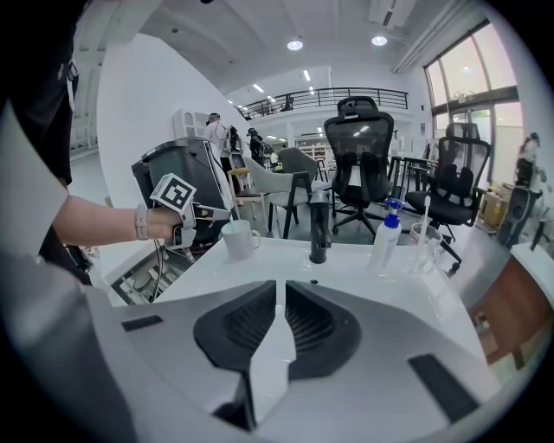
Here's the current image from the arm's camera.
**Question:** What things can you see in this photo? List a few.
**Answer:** Mug, bottles, office chairs, table, person's arm, railing

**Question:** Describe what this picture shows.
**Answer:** A wide-angle gripper view shows a white table with a few containers on it, a person's arm holding a device with a square marker, and chairs in a bright, open room behind.

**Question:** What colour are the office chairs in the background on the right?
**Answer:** The office chairs are black.

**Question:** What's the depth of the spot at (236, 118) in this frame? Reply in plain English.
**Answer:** 3.153 meters.

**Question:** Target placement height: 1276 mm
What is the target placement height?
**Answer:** 1276 mm

